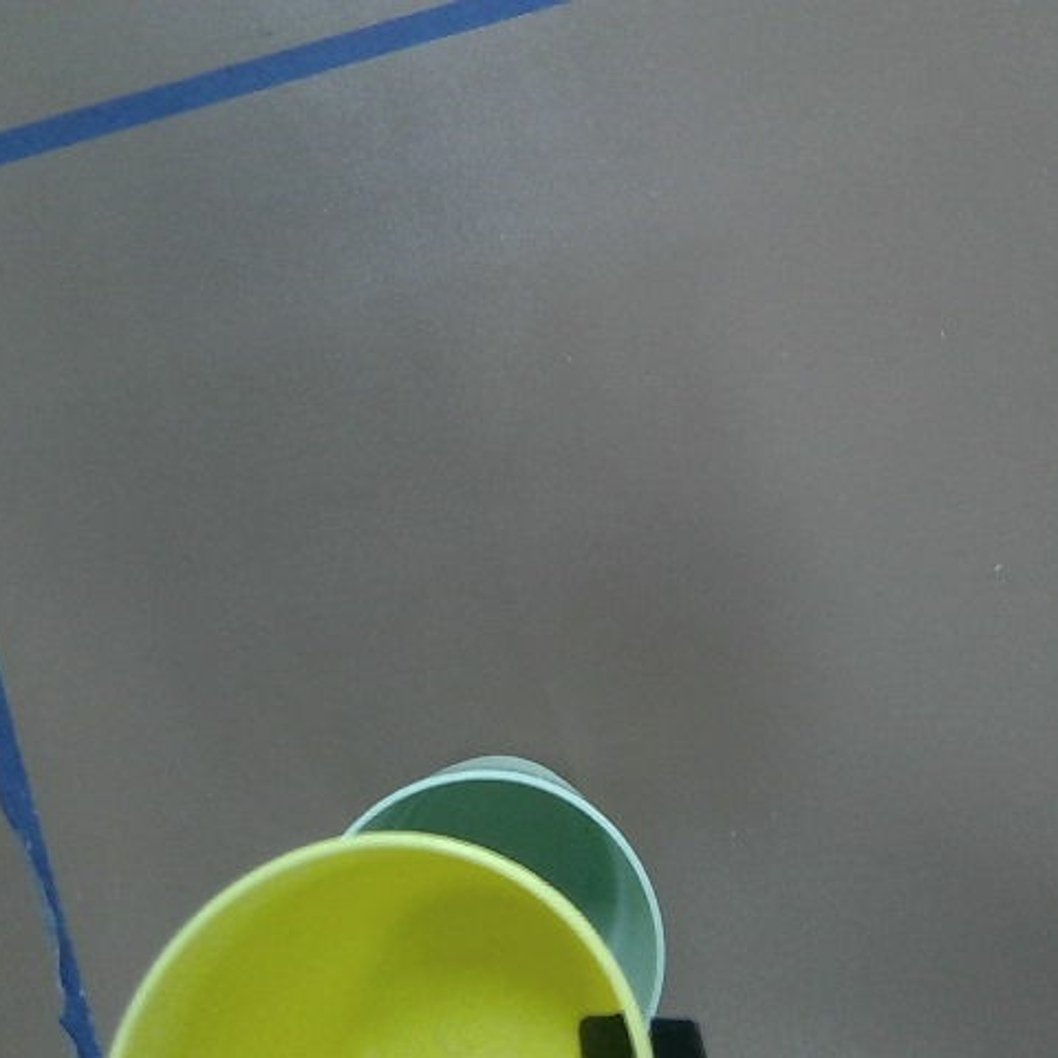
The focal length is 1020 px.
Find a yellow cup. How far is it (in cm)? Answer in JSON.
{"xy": [373, 946], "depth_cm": 19.4}
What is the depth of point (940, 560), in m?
0.309
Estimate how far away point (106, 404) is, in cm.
30.8
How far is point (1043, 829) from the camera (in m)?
0.304
